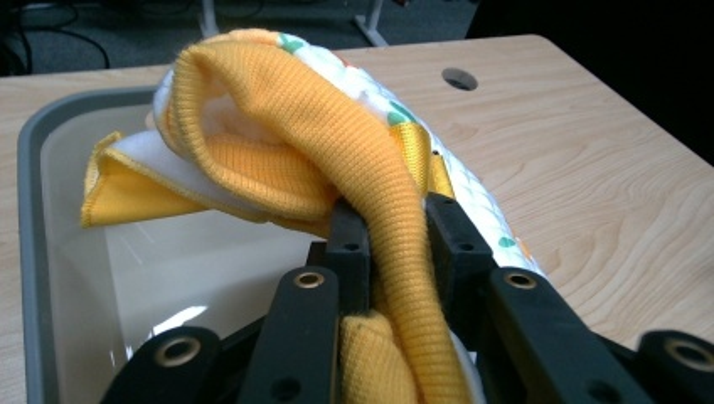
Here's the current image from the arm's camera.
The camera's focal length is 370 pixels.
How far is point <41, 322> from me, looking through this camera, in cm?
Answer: 13.4 centimetres.
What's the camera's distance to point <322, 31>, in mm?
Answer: 1674 millimetres.
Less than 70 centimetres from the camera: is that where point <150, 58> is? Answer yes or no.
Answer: No.
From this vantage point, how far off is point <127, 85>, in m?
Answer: 0.334 metres.
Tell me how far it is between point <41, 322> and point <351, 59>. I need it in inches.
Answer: 15.6 inches.
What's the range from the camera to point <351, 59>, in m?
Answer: 0.445 metres.
